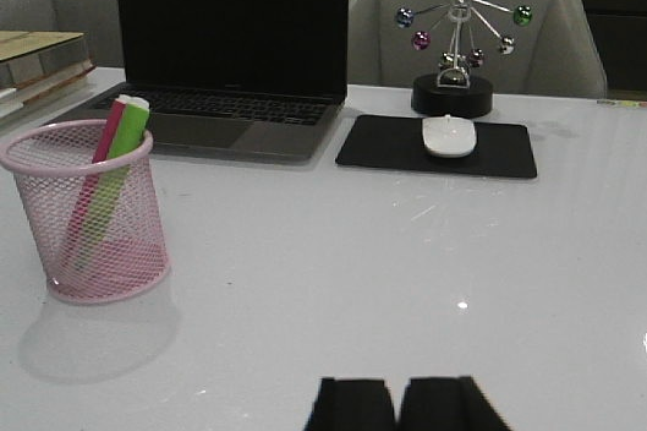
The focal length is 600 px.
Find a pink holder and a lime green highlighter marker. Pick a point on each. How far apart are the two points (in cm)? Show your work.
Pink holder: at (93, 217), depth ~ 38.0 cm
Lime green highlighter marker: at (131, 125), depth ~ 40.0 cm
Difference in the image plane ~ 6.4 cm
Depth difference = 40.0 - 38.0 = 2.0 cm
Straight-line distance = sqrt(difference in the image plane**2 + depth difference**2) = sqrt(6.4**2 + 2.0**2) = 6.7 cm
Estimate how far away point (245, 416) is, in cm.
32.7
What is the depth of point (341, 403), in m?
0.106
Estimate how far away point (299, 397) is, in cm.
34.0
